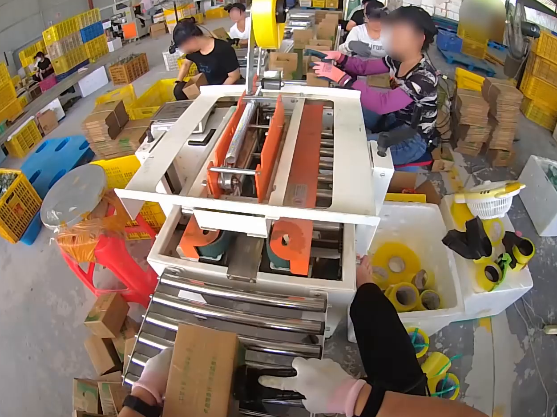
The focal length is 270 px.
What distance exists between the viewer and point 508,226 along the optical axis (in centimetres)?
85.8

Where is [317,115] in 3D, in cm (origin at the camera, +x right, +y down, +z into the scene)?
(14.9, -35.1, 98.0)

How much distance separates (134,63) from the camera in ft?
11.34

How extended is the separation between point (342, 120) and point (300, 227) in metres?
0.31

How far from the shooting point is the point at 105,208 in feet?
2.91

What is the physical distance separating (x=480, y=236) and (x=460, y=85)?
2953 millimetres

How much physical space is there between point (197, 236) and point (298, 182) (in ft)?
0.98

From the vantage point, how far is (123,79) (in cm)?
345.0

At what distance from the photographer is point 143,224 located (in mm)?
1206

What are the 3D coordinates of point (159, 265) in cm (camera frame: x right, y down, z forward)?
(-30.6, 14.9, 64.2)

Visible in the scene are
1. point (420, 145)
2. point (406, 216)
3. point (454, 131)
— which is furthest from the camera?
point (454, 131)

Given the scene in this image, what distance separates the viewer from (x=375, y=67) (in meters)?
1.32

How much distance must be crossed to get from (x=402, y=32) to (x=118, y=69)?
13.685ft

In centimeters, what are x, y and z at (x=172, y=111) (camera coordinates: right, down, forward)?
(-63.8, -57.6, 148.0)

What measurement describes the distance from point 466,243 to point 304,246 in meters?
0.69

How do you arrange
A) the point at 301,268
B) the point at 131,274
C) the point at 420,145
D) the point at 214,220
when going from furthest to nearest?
the point at 420,145, the point at 131,274, the point at 301,268, the point at 214,220

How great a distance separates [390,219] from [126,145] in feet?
5.21

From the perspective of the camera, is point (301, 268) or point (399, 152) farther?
point (399, 152)

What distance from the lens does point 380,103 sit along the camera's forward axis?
1036mm

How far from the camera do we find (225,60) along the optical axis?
1887 millimetres

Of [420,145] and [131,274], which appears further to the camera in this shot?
[420,145]

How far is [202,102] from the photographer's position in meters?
0.80

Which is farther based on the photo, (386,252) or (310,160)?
(386,252)
